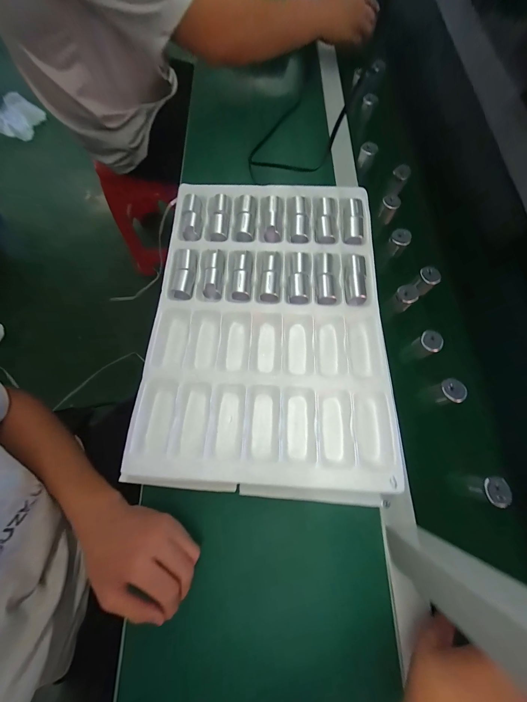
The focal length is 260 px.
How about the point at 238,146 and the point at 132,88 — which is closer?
the point at 132,88

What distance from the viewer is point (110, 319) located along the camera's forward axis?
4.223ft

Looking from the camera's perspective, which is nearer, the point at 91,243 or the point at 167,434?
the point at 167,434

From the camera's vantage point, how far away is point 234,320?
0.387 m

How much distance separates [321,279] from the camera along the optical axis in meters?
0.389

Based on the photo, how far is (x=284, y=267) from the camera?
396 mm

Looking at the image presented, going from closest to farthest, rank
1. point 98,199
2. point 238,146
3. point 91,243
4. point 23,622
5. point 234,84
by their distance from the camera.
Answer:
point 23,622
point 234,84
point 238,146
point 98,199
point 91,243

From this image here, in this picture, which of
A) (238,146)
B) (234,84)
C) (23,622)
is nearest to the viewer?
(23,622)

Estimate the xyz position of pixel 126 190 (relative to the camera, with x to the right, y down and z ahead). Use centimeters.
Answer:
(-45.6, -53.7, 87.8)

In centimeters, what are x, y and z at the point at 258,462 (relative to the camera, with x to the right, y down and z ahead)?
(-0.6, 13.3, 31.2)

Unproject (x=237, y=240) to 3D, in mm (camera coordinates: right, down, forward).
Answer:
(-42, -177, 423)

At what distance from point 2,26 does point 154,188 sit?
40.7 cm

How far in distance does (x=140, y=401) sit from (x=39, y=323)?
1202 mm

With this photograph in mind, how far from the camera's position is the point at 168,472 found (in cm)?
29.9

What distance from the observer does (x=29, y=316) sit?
45.21 inches

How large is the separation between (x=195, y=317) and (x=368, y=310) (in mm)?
253

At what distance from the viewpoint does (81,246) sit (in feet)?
5.129

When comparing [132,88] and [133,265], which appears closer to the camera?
[132,88]

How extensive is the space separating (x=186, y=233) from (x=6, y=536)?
0.438 meters

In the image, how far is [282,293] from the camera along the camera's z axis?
1.296ft

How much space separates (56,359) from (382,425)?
4.845 ft

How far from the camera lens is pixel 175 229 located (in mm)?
420

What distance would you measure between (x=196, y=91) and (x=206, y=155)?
0.179 metres
